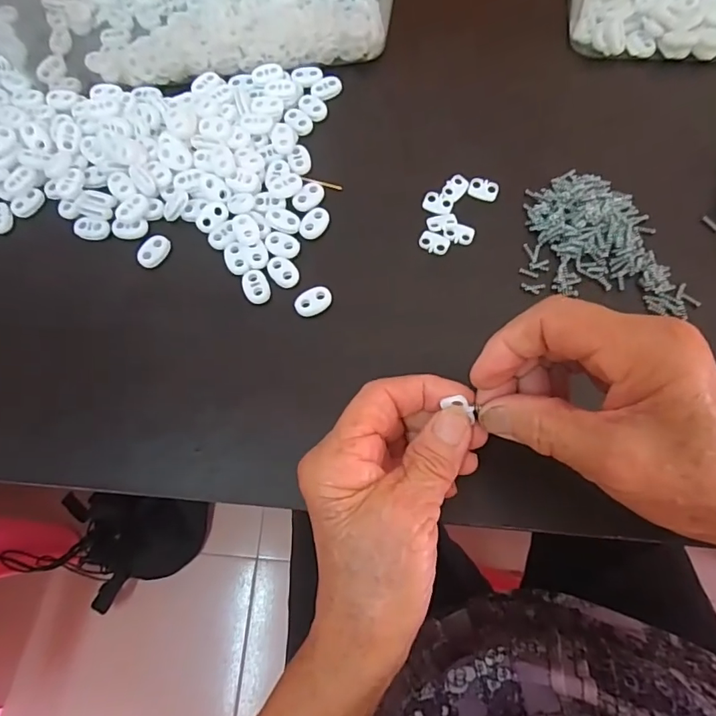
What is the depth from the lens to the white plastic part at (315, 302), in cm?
29.8
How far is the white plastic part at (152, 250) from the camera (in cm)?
31.3
